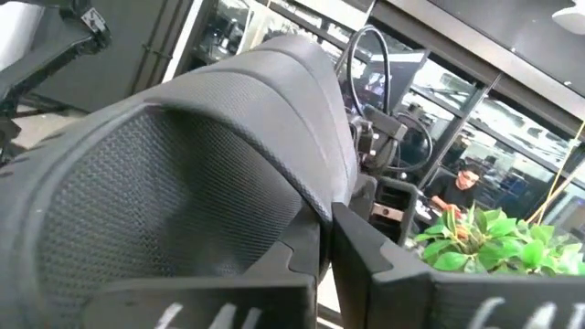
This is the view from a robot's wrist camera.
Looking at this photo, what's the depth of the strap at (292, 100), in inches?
4.4 inches.

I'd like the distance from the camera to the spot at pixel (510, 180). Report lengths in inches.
146.1 inches.

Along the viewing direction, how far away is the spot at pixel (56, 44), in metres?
0.625 metres.

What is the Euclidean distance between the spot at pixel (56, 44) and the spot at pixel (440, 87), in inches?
148.0 inches.

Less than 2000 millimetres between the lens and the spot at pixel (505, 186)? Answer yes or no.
No.

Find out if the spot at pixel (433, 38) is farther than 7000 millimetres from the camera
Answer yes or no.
No.

